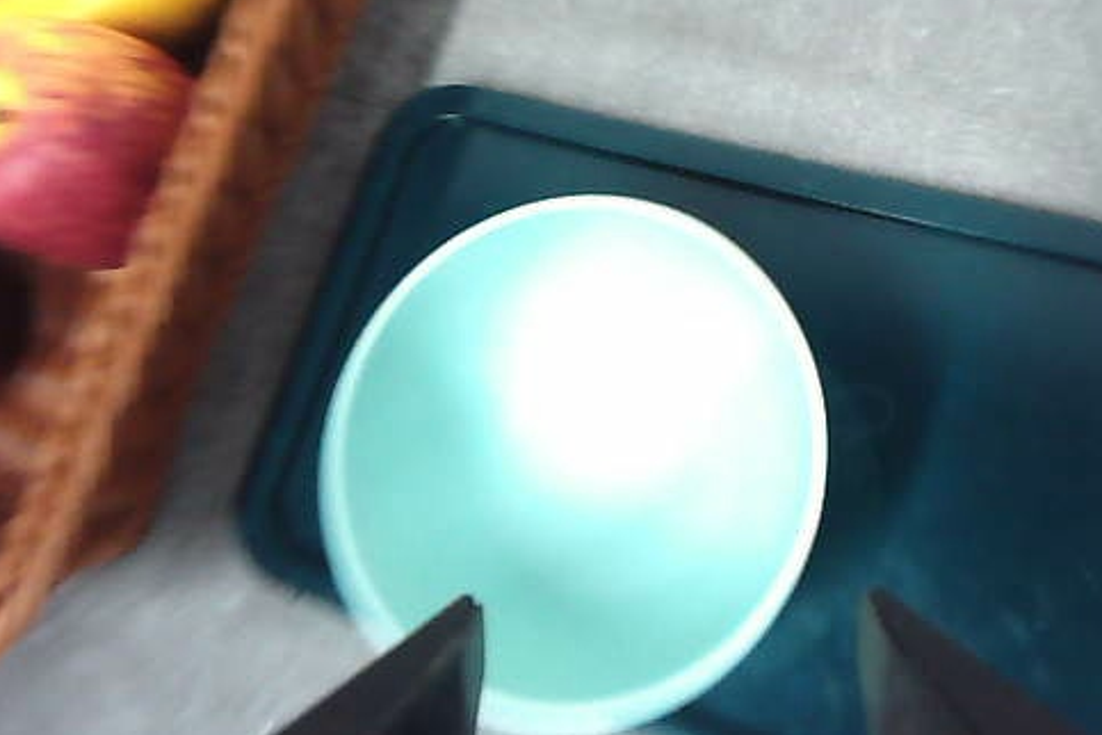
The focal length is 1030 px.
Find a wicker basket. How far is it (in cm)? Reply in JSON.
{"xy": [42, 480], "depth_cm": 26.6}
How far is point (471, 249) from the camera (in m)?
0.267
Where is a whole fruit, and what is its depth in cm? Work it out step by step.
Location: (58, 119)
Opposite edges: (6, 245), (92, 27)
Size in the image = sqrt((92 - 6)**2 + (245 - 27)**2) = 234 px
True size ~ 6.5 cm
Distance from the camera = focal length * true size / size in the image = 1030 * 6.5 / 234 = 28.6 cm
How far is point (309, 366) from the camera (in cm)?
32.3
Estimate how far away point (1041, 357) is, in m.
0.267
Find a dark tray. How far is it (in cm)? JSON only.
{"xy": [1055, 389], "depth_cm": 26.4}
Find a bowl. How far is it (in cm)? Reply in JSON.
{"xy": [573, 427], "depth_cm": 29.6}
